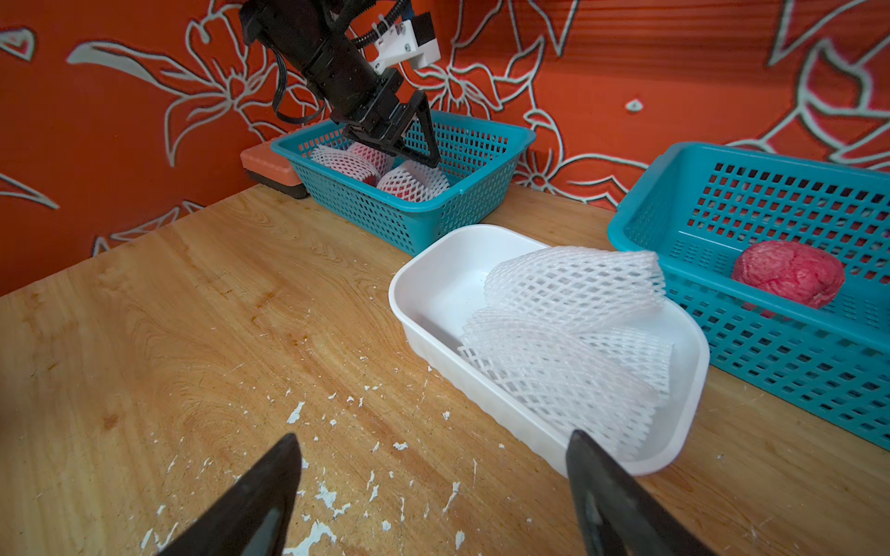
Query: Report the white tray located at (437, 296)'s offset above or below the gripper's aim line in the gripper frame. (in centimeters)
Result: down: 10
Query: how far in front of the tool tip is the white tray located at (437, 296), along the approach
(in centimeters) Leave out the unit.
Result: 25
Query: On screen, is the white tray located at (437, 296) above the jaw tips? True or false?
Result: true
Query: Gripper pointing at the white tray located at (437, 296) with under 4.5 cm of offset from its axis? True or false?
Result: false
